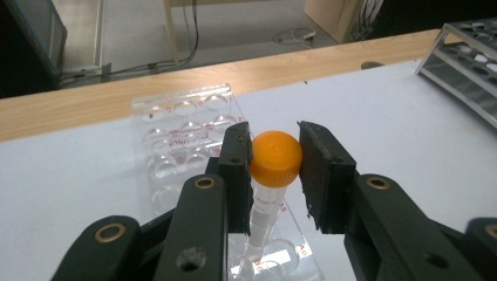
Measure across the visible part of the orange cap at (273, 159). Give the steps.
True size ≈ 1.6 cm
Opposite edges: (254, 158), (300, 161)
Apparent size = √((300 − 254)² + (161 − 158)²) = 46 px
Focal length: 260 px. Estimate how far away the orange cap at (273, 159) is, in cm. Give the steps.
Distance from the camera = focal length × true size / apparent size = 260 × 1.6 / 46 = 9.0 cm
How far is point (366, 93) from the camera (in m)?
0.332
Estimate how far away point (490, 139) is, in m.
0.289
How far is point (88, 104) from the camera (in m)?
0.317
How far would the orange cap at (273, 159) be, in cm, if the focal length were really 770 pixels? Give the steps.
Distance from the camera = focal length × true size / apparent size = 770 × 1.6 / 46 = 26.8 cm
